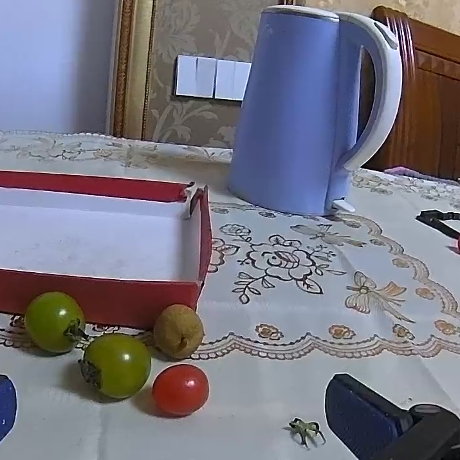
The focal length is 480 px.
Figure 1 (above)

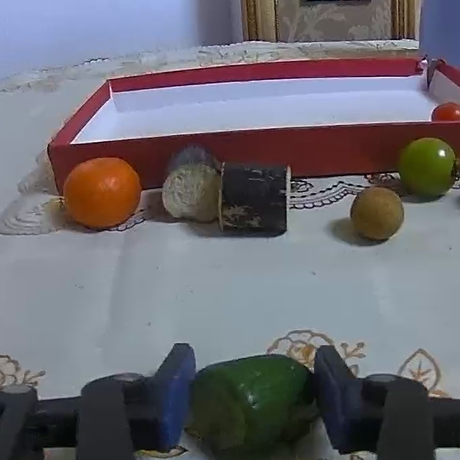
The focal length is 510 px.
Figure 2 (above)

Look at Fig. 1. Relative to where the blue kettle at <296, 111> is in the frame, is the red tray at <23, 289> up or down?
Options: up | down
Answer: down
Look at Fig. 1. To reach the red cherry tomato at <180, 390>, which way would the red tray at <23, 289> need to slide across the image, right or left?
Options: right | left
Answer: right
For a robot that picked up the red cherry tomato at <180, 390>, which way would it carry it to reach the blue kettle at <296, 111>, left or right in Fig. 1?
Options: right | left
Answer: right
